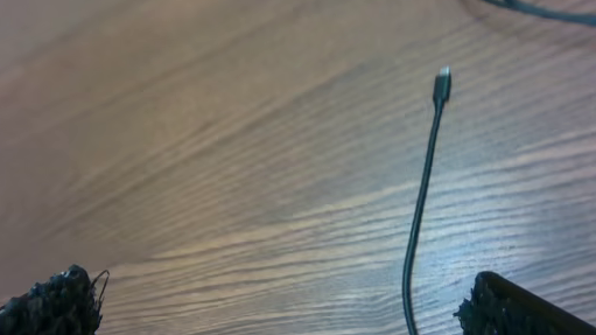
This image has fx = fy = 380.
Where along the depth axis is pixel x=193, y=187, counting from the camera?
Answer:
roughly 14.3 inches
Depth estimate for pixel x=121, y=71, please.
Answer:
roughly 18.5 inches
Can you tell how far pixel x=272, y=280 is from the camera?
Answer:
roughly 11.8 inches
What's the spatial distance between pixel x=121, y=71 and pixel x=229, y=148?
Answer:
roughly 8.6 inches
distance from camera to pixel x=425, y=223?
Answer:
roughly 10.7 inches
Are the camera and pixel x=229, y=148 separated by more than 20 inches? Write 1 for yes and 0 for no.
Answer:
0
I need to know which of pixel x=415, y=88 and pixel x=42, y=149 is farther from the camera.
Answer:
pixel x=42, y=149
